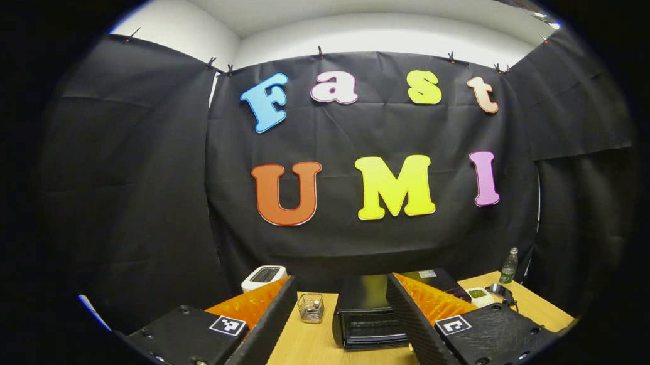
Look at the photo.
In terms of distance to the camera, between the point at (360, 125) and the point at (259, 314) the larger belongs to the point at (360, 125).
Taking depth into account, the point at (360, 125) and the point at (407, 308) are 82.1 cm apart.
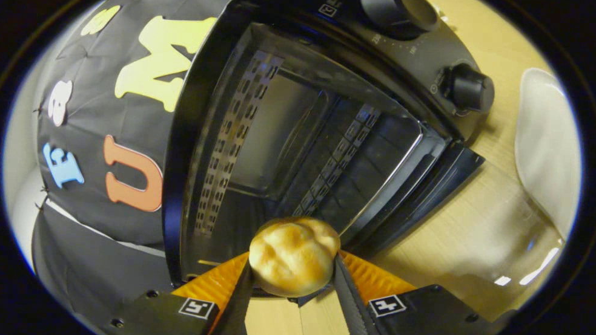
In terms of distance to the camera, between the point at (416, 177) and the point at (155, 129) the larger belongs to the point at (155, 129).
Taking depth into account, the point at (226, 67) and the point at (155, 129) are 56.2 cm apart.
